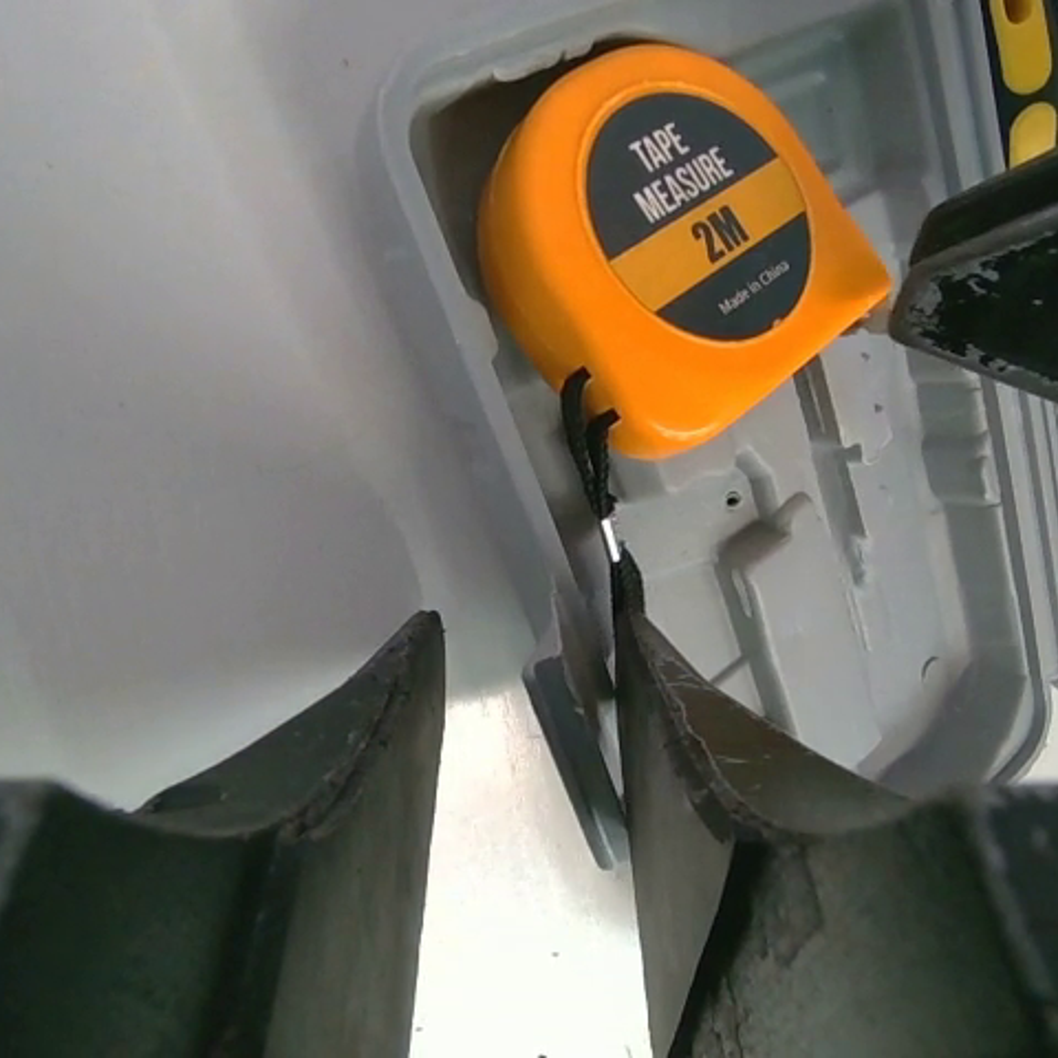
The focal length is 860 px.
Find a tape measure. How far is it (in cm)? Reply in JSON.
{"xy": [673, 252], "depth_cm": 13.0}
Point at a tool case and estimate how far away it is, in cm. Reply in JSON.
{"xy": [858, 563], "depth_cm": 19.5}
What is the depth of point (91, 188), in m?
0.118
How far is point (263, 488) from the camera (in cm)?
13.6
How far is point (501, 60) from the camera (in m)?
0.124
